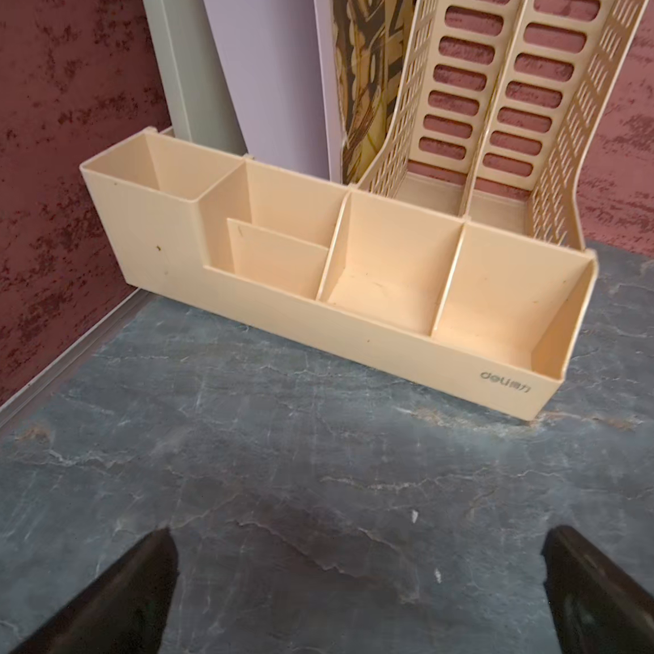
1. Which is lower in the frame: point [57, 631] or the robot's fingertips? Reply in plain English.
In the frame, point [57, 631] appears lower than the robot's fingertips.
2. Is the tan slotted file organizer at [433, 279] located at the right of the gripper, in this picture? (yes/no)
yes
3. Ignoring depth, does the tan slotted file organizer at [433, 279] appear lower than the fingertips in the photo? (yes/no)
No.
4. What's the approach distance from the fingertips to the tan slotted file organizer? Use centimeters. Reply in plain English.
I'd say 20.3 cm.
